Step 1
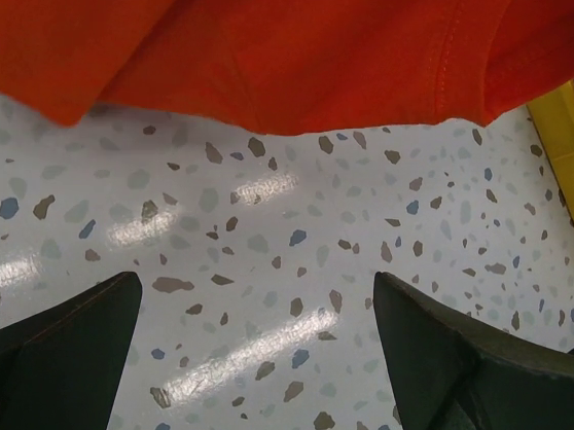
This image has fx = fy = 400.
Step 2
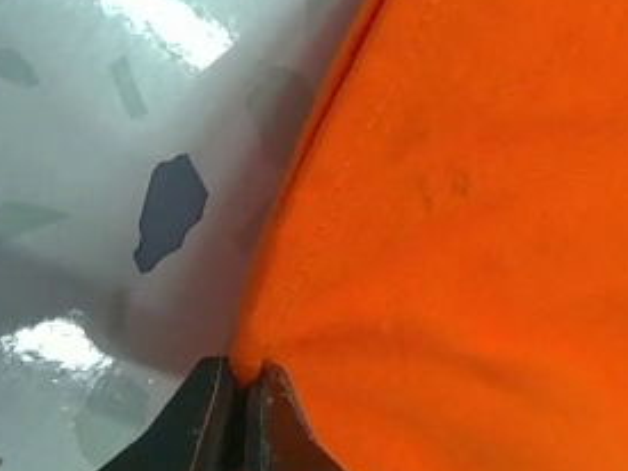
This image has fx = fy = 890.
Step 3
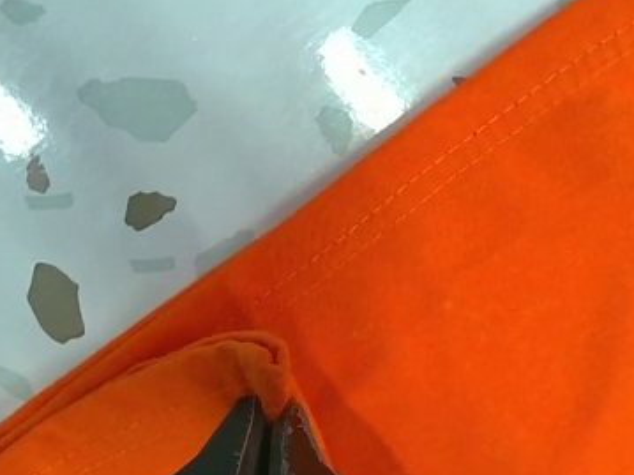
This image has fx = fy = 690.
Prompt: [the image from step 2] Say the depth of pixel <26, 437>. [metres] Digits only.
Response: 0.158

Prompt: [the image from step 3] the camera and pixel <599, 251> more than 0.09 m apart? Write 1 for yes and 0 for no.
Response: 1

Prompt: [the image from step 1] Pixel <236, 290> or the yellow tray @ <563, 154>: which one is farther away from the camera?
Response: yellow tray @ <563, 154>

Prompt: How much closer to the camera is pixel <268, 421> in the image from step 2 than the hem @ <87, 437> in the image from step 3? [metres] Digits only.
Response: 0.056

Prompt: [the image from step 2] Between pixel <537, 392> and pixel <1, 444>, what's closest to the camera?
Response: pixel <1, 444>

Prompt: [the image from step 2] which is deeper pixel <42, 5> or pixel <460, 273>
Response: pixel <460, 273>

